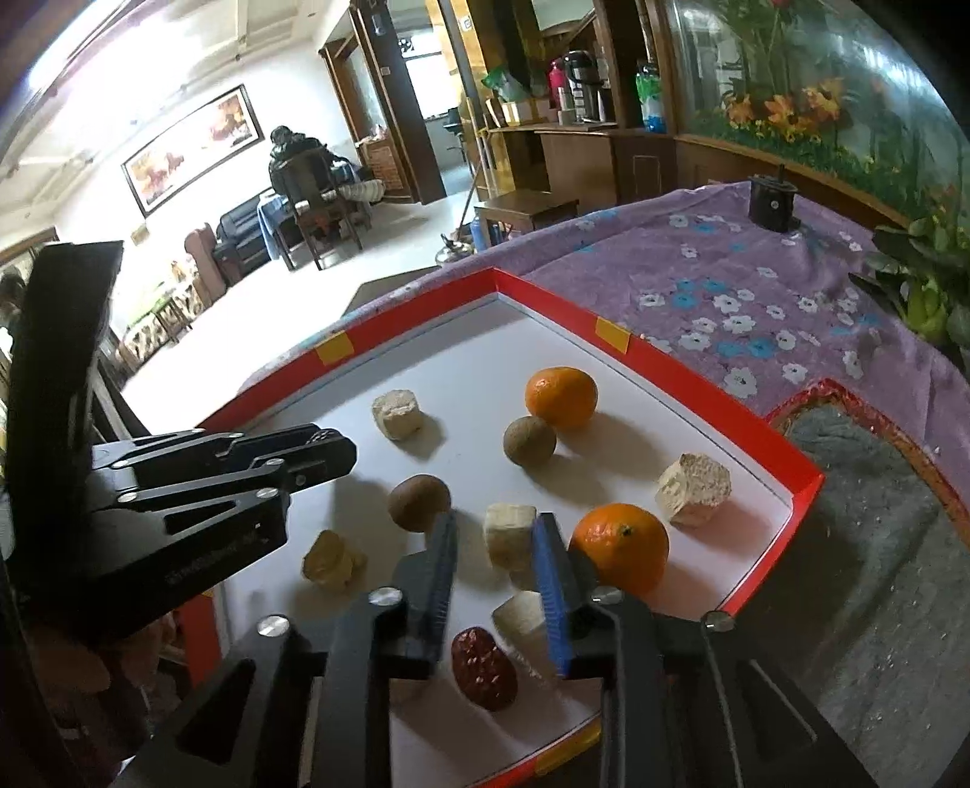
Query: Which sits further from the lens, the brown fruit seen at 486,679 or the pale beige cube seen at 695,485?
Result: The pale beige cube.
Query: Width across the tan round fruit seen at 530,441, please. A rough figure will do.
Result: 2 centimeters.
